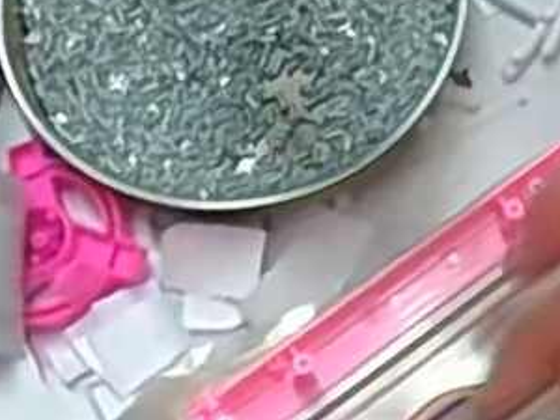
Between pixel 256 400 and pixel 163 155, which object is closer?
pixel 256 400

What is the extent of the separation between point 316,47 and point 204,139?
1.74 inches

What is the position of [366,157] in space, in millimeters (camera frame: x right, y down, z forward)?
(26, -16, 365)

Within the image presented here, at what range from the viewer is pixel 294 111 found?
37.3cm

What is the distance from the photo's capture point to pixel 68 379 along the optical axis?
1.155ft

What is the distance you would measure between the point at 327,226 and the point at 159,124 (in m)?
0.060

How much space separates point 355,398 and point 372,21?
0.396 ft

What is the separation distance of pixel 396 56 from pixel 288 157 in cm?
4.5

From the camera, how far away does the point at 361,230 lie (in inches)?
14.21

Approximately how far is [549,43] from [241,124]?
3.88 inches

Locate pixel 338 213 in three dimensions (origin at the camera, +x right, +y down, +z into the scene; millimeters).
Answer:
(17, 1, 364)

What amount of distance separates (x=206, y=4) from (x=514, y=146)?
0.105 m

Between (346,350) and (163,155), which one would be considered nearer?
(346,350)

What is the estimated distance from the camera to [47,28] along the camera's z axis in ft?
1.257

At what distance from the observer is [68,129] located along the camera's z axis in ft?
1.218

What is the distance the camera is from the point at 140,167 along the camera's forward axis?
366mm

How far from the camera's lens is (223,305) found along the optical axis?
1.164ft

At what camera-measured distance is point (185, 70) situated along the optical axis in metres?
0.379

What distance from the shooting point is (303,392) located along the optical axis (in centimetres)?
32.0

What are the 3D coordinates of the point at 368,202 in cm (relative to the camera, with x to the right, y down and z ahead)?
(2.6, -0.2, 36.5)
